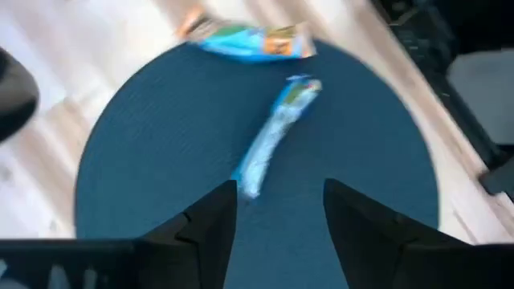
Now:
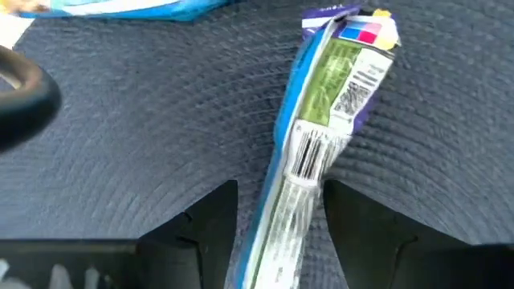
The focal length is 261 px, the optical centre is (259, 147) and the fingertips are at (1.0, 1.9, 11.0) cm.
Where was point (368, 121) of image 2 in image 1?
[306, 113]
